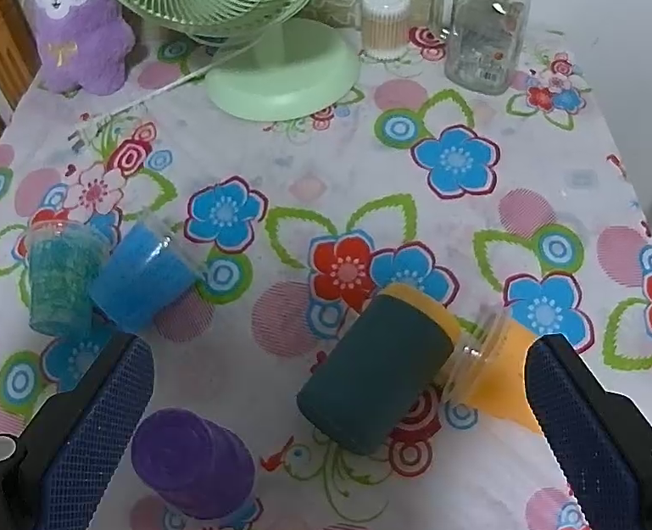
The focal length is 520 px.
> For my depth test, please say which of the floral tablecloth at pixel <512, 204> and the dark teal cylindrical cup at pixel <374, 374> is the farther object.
The floral tablecloth
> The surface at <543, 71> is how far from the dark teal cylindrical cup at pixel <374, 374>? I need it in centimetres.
42.8 centimetres
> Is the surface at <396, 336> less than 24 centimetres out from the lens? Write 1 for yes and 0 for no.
0
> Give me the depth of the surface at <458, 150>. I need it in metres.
0.487 metres
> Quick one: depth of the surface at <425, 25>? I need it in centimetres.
60.3 centimetres
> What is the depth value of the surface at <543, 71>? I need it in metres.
0.543 metres
